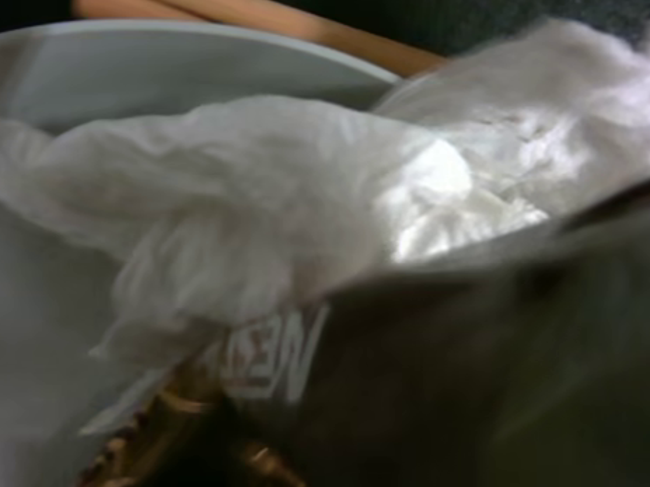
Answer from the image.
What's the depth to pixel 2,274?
Somewhere near 9.3 centimeters.

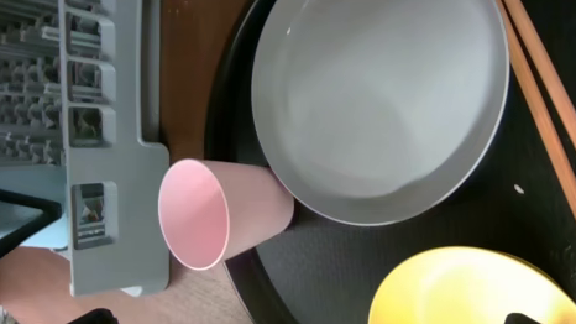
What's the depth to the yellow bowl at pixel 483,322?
Somewhere near 23.5 centimeters.

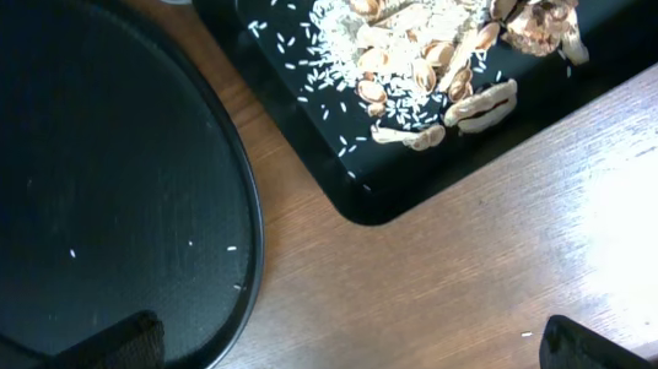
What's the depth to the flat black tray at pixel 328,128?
Somewhere near 27.7 centimeters.

